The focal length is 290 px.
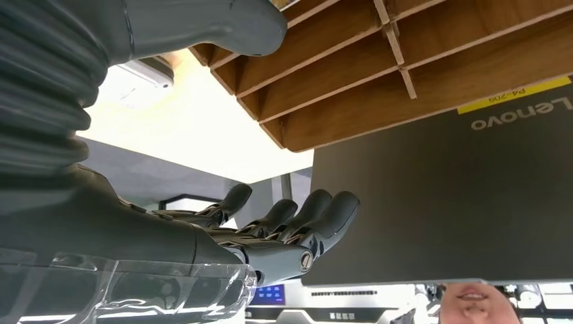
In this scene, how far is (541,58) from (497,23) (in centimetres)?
3.4

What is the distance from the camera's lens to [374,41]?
0.170 meters

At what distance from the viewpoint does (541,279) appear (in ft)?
0.524

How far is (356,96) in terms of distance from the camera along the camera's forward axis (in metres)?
0.197

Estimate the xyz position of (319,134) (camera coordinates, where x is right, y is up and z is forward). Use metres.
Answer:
(0.023, 0.022, 0.205)

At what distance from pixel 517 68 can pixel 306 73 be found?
11.6cm

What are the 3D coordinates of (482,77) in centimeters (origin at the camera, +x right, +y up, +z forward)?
(10.9, 5.0, 16.0)

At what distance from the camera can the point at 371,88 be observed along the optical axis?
0.633ft

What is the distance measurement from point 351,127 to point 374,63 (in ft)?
0.144

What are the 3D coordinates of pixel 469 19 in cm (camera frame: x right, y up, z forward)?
(9.3, 7.4, 14.6)

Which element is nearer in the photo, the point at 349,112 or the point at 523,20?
the point at 523,20

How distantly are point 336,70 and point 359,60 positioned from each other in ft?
0.049

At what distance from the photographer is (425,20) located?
0.520 feet

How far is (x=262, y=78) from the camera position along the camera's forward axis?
0.179 meters

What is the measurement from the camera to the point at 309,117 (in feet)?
0.700

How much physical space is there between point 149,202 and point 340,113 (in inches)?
138.10

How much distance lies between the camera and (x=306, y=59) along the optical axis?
0.164 metres

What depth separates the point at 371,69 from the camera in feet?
0.545

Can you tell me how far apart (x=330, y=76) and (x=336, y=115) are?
0.100ft
